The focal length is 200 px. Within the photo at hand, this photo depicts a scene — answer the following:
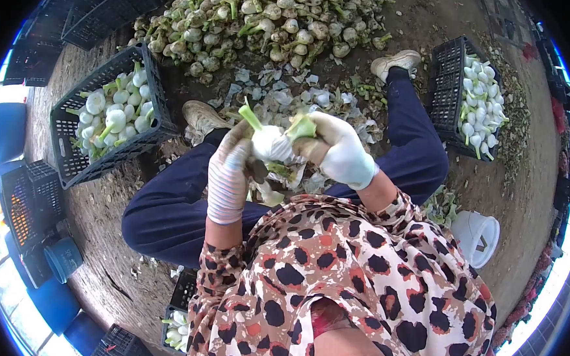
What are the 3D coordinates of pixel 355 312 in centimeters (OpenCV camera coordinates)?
(7.0, 13.1, 15.5)

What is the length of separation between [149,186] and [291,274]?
367 mm

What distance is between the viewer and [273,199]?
0.673 meters

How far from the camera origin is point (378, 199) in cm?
28.8

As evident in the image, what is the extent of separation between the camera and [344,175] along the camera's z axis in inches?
10.46

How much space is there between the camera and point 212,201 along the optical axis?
291 mm

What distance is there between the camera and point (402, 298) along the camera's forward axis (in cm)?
15.5

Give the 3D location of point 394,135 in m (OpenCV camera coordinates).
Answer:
(0.324, -0.132, 0.524)

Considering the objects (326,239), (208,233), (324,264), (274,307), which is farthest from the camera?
(208,233)

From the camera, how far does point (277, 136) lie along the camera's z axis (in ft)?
0.889

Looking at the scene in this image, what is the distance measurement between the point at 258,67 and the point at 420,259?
0.711 meters

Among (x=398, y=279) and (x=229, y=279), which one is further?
(x=229, y=279)

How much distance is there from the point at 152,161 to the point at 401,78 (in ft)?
3.155

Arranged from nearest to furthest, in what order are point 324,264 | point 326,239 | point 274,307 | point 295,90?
point 274,307 → point 324,264 → point 326,239 → point 295,90

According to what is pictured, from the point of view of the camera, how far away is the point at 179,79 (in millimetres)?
584

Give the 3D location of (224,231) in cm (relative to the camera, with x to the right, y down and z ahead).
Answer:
(-9.6, 8.4, 30.1)

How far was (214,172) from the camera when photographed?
279mm

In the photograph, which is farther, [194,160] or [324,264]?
[194,160]

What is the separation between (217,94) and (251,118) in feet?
1.542

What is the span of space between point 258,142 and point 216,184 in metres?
0.085

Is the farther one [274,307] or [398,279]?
[274,307]

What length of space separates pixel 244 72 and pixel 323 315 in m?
0.716

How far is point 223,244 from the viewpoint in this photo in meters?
0.299
